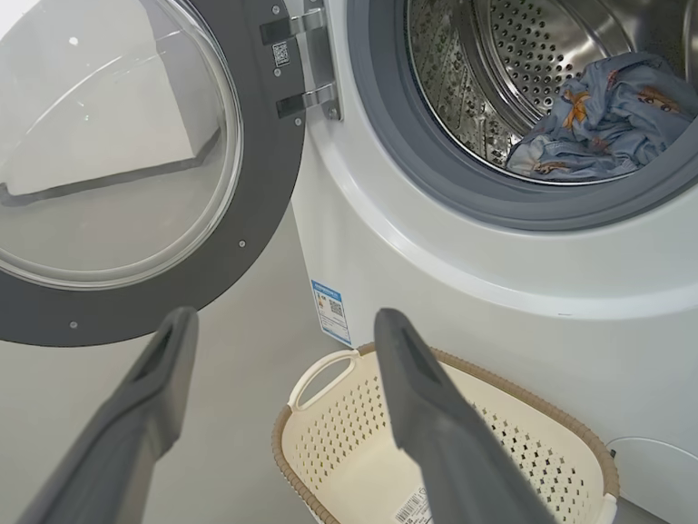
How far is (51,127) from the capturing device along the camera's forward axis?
1.052ft

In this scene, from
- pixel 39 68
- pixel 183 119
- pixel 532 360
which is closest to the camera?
pixel 39 68

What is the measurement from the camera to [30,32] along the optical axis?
290 mm

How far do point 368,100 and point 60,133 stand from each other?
290mm

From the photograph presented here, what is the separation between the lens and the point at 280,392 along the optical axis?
0.67 metres

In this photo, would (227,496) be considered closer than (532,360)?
No

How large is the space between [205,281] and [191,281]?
1.6 cm

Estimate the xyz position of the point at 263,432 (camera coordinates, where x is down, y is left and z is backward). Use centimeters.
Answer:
(24.0, 11.9, -61.6)

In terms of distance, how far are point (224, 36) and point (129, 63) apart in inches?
3.55

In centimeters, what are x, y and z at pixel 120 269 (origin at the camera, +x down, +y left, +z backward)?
(0.8, 22.5, -41.0)

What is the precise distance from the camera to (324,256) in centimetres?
62.0

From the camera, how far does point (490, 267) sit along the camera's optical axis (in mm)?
460

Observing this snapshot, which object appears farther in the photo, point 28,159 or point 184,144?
point 184,144

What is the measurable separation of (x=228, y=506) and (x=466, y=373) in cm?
32.6

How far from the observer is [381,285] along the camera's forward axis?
0.56 metres

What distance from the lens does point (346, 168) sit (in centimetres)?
51.7

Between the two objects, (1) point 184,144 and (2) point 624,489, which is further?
(2) point 624,489

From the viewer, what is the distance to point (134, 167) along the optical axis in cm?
37.5

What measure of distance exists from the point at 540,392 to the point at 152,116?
451 millimetres

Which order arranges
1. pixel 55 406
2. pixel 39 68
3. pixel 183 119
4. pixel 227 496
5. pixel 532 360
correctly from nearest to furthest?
pixel 39 68 → pixel 183 119 → pixel 532 360 → pixel 227 496 → pixel 55 406

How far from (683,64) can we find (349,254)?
1.424 feet

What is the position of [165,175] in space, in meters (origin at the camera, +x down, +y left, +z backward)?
(-0.081, 0.172, -0.396)

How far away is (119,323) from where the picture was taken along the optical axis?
1.444ft
